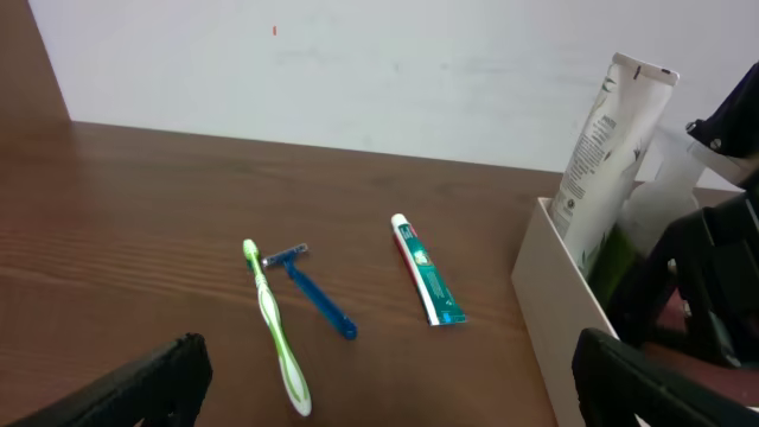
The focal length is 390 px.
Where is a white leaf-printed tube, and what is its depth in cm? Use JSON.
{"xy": [638, 83], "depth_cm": 24.3}
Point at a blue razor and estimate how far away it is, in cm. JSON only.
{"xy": [282, 259], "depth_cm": 37.1}
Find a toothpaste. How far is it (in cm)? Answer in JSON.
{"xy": [441, 307], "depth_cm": 32.5}
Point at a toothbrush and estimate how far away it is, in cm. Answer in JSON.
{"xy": [293, 380], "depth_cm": 25.5}
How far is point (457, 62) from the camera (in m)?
0.539
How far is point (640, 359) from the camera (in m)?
0.075
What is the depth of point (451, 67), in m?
0.542
